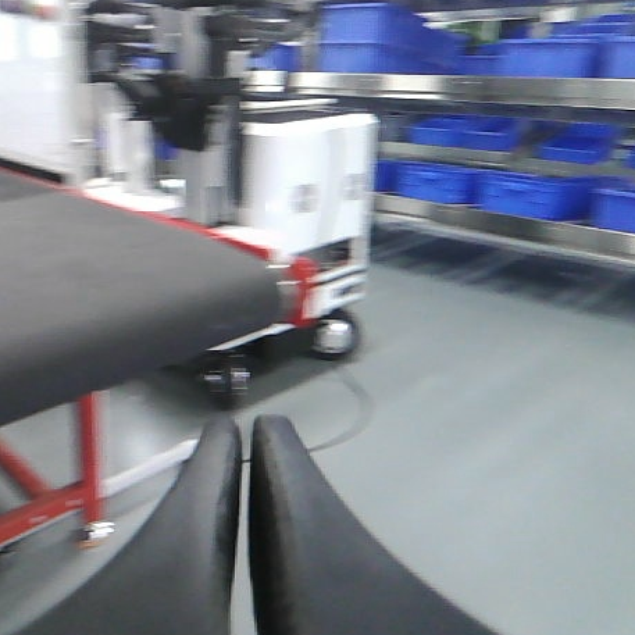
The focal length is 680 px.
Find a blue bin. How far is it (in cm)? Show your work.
Pixel: (545, 198)
Endpoints: (537, 218), (540, 176)
Span in the image = √((540 - 537)² + (218 - 176)²) = 42 px
Actual span ≈ 17.5 cm
Distance from the camera = focal length · actual span / span in the image = 680 · 17.5 / 42 = 283.3 cm
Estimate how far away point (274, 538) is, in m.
0.082
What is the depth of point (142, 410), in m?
2.081
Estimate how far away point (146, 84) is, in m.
1.885
